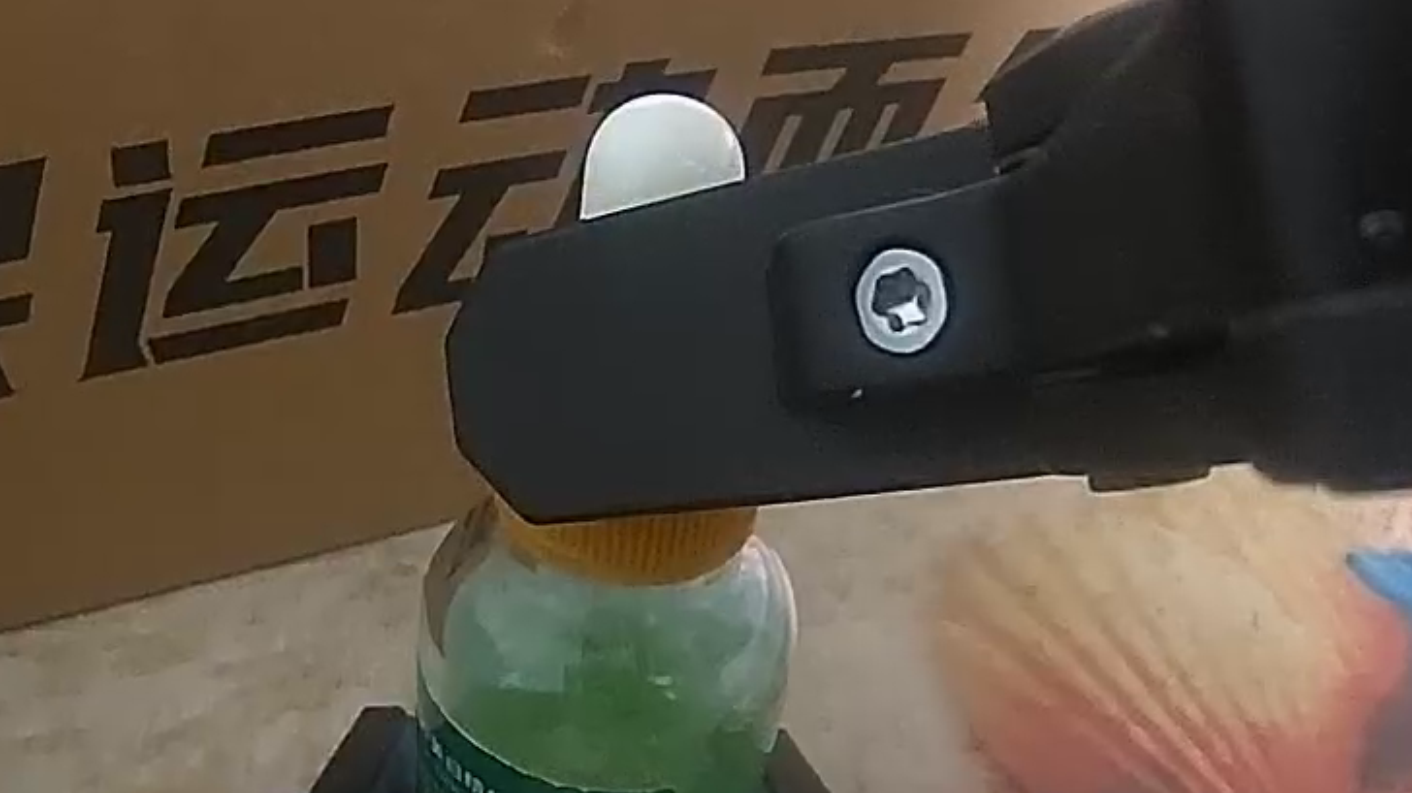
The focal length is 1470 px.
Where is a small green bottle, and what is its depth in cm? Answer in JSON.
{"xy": [596, 666], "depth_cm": 10.5}
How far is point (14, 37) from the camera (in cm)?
13.2
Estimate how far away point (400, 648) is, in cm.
18.5
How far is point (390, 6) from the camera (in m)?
0.148
